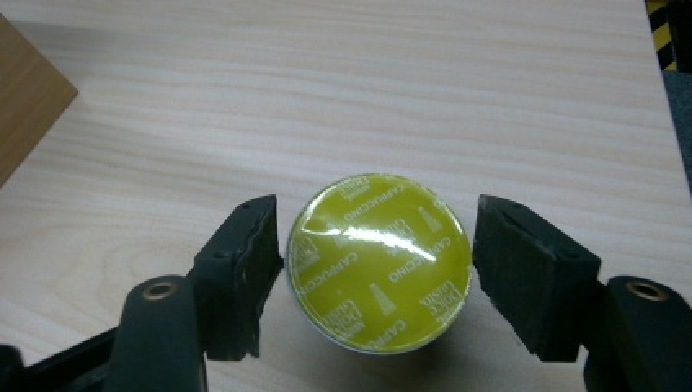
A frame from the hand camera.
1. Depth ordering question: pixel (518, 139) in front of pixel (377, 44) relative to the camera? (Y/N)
Y
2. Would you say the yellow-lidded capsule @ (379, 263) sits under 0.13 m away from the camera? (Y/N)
Y
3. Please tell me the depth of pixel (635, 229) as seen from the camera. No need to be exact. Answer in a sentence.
The estimated depth of pixel (635, 229) from the camera is 0.13 m.
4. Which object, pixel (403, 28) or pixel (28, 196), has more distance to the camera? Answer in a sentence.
Comparing pixel (403, 28) with pixel (28, 196), the object at greater depth is pixel (403, 28).
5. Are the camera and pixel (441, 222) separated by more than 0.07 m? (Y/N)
Y
